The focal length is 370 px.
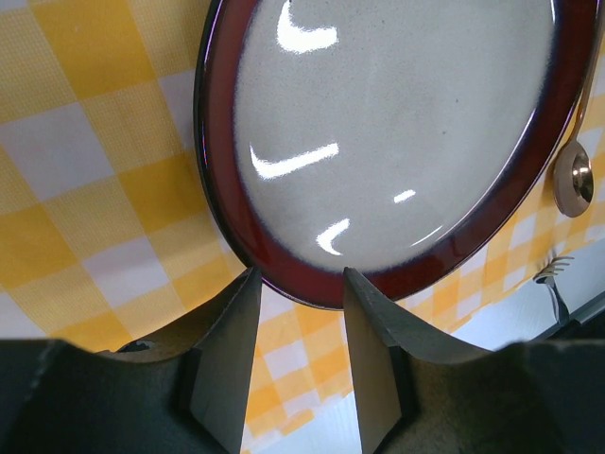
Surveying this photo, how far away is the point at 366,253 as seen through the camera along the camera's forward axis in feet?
0.652

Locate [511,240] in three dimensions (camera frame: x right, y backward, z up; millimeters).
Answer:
(155, -276, -6)

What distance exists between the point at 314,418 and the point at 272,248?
0.166 metres

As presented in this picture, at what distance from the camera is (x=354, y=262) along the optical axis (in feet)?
0.650

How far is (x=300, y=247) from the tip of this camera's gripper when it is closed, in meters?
0.028

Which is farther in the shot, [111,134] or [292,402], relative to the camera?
[292,402]

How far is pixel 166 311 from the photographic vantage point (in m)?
0.166

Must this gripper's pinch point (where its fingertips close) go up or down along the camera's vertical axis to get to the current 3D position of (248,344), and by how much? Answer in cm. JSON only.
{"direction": "down", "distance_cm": 2.0}

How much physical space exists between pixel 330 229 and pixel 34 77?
0.124 meters

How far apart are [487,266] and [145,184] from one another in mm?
245

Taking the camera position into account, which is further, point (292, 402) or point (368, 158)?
point (292, 402)

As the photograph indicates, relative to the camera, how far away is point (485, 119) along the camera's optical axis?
0.190 metres

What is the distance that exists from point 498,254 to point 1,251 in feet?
0.957

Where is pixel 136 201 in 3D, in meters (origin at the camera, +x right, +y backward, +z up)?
(-0.063, -0.137, 0.011)

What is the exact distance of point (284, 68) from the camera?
13.1 centimetres

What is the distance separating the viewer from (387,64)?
0.149 meters

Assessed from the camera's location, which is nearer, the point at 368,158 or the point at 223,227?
the point at 223,227

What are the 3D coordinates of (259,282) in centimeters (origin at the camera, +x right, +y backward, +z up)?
(-1.8, -14.8, -2.0)

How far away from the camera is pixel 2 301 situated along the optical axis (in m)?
0.131

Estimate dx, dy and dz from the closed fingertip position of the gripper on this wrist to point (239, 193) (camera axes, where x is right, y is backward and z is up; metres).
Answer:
(-0.024, 0.005, 0.032)

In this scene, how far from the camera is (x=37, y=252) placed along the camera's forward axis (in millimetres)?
129

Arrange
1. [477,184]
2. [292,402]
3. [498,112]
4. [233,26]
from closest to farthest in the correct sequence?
[233,26] < [498,112] < [477,184] < [292,402]

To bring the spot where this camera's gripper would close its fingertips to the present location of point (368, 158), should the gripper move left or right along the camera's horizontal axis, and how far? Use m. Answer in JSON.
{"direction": "right", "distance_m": 0.030}

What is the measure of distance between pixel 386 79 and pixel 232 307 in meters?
0.112

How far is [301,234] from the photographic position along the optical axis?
17.2 cm

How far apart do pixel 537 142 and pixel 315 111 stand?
5.57 inches

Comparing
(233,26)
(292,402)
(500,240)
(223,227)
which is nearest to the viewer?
(233,26)
